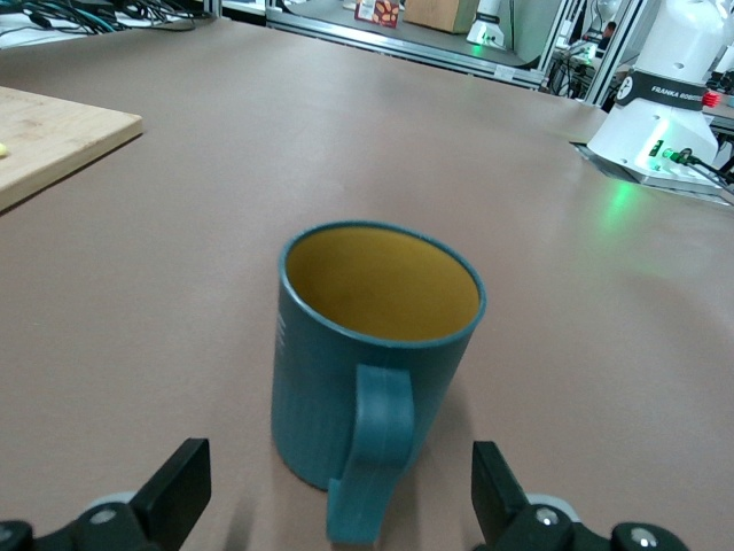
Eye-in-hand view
Q: After flipping this image so top swaps with bottom, is the cutting board at (52, 137) on the right or left?
A: left
Q: Which way should the cutting board at (52, 137) slide to get closer to the centre of the photo, left or right?
A: right
